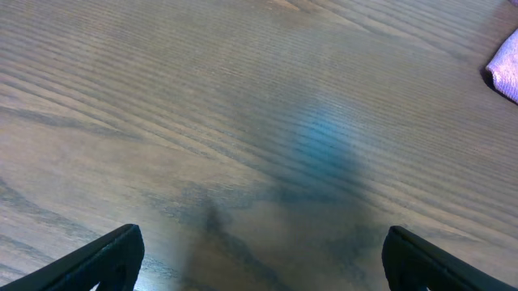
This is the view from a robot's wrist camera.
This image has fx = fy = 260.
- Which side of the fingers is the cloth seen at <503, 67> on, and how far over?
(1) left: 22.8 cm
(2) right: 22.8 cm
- (2) right: 22.8 cm
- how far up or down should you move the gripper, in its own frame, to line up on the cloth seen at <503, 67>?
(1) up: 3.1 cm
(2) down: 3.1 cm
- (1) up: 3.1 cm
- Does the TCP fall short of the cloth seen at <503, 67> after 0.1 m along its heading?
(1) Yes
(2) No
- (1) Yes
